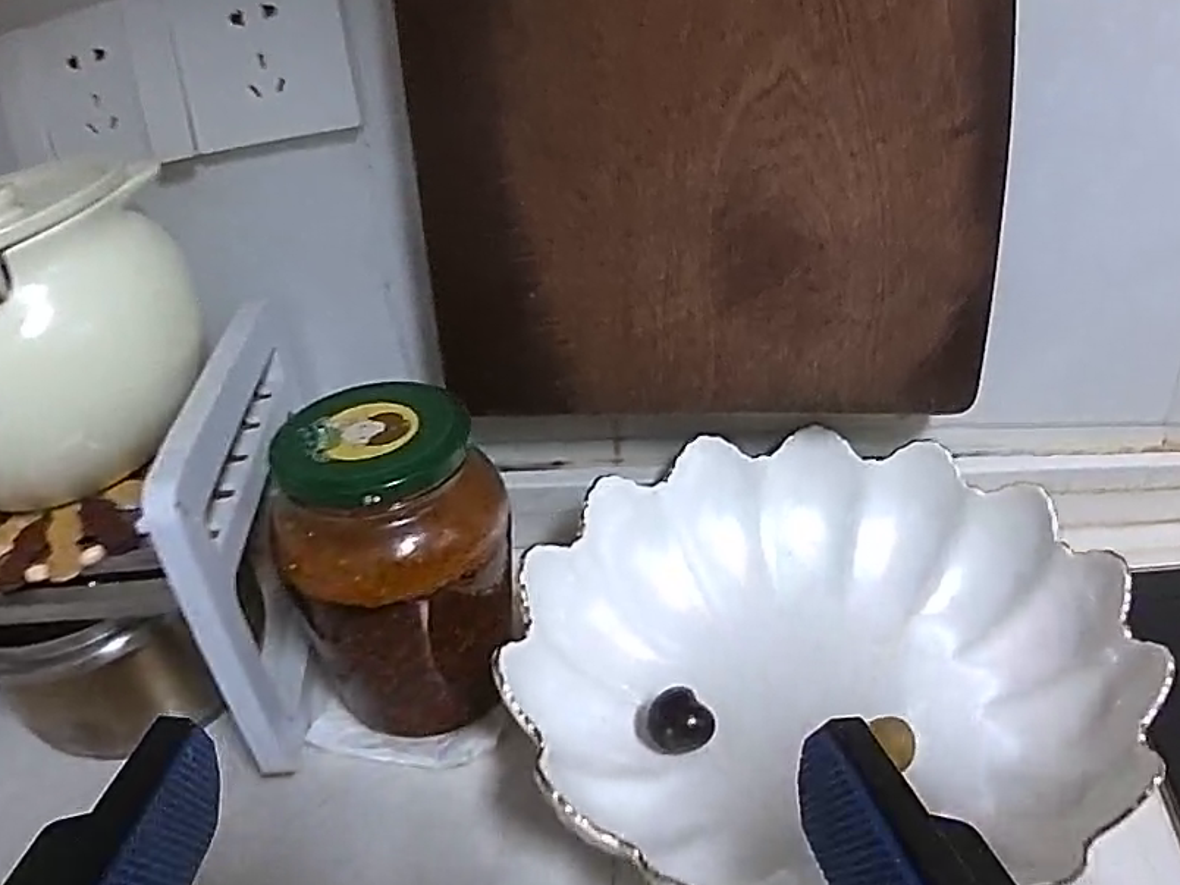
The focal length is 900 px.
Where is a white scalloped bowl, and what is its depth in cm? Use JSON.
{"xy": [810, 520], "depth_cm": 45.6}
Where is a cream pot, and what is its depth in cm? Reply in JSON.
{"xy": [33, 360], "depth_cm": 31.8}
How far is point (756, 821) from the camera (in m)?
0.34
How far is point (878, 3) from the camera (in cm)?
31.4
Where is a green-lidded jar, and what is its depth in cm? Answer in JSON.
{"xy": [391, 565], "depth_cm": 34.8}
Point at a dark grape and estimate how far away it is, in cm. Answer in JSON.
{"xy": [677, 718], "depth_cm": 36.8}
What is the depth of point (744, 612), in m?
0.44
